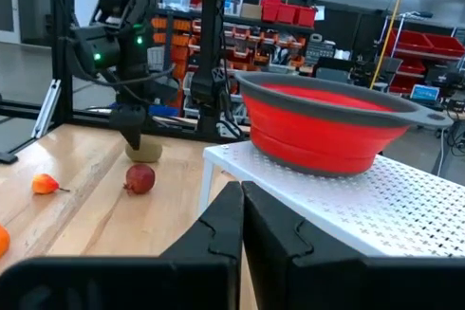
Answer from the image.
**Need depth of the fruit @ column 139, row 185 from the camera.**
approximately 48.4 centimeters

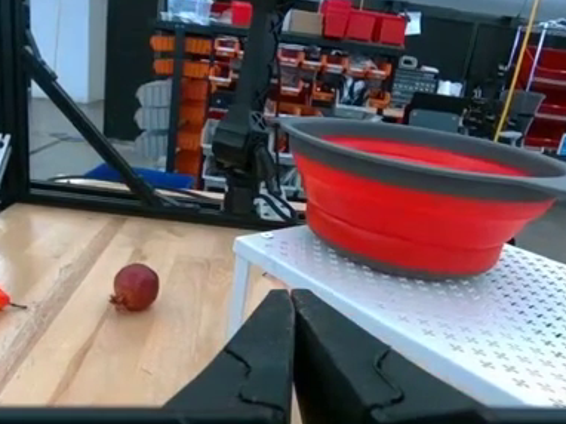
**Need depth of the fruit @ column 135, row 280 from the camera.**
approximately 48.7 centimeters

